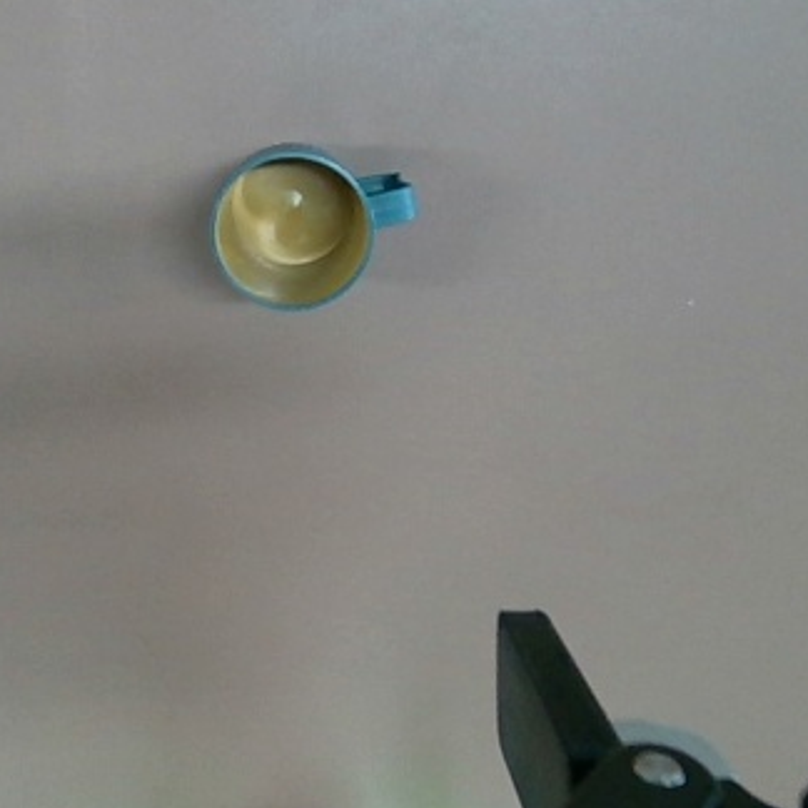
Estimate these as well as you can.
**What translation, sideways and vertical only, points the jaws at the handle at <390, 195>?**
Go 76 millimetres to the right and 63 millimetres up.

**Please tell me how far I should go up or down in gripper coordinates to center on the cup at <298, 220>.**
The up/down move of the end effector in its own frame that lines it up with the cup at <298, 220> is 47 millimetres up.

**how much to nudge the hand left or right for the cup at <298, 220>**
Probably 27 millimetres to the right.

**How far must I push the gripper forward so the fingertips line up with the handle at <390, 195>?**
Looks like 377 millimetres.

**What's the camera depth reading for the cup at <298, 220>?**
576 millimetres, roughly.

